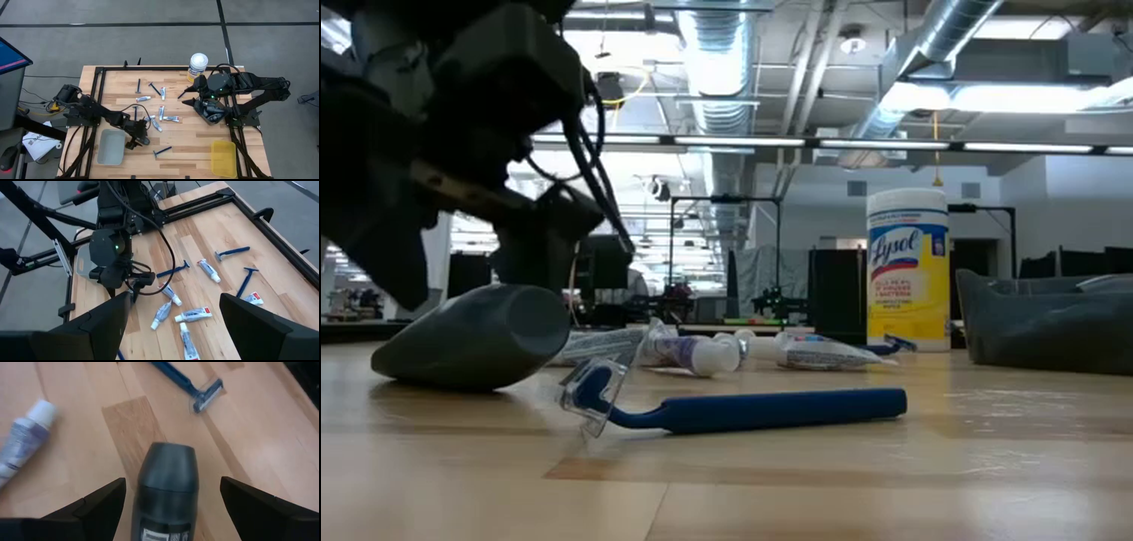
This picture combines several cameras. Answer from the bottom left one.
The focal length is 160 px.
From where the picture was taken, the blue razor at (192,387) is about 17 centimeters away.
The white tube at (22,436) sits 12 centimeters from the gripper's fingertips.
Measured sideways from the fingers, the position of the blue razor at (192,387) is 2 centimeters to the right.
